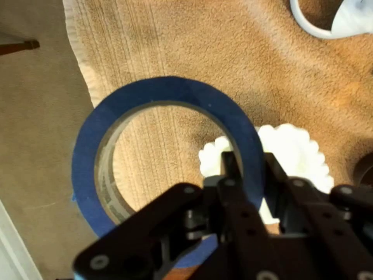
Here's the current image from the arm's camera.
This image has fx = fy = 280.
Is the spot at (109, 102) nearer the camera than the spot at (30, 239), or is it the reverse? spot at (109, 102)
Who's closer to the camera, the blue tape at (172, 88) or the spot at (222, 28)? blue tape at (172, 88)
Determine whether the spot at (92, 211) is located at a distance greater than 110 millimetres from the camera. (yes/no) yes
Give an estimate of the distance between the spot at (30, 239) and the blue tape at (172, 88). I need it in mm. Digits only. 1752
